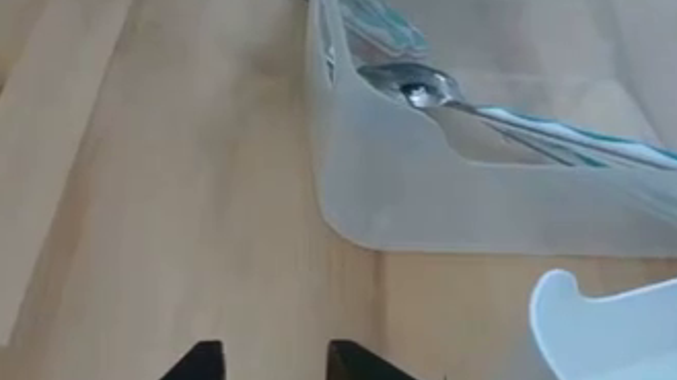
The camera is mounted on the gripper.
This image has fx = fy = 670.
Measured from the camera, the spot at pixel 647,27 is 0.45 m away.
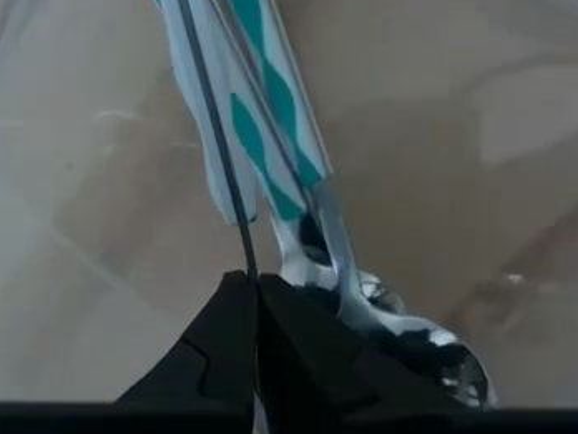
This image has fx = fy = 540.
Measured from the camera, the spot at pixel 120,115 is 0.14 m away.
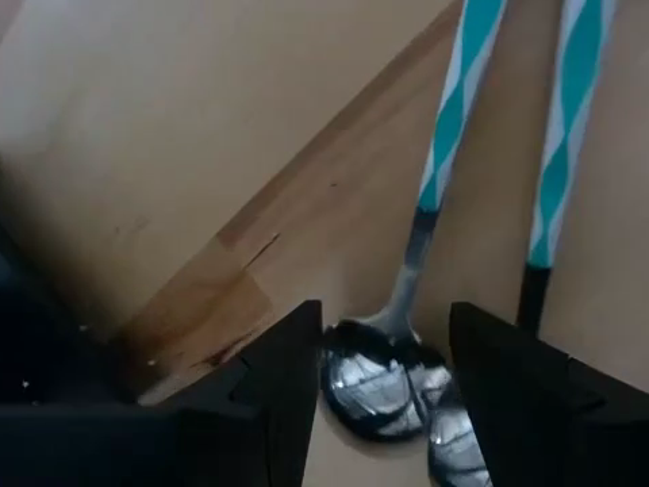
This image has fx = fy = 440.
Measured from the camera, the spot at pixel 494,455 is 0.08 m away.
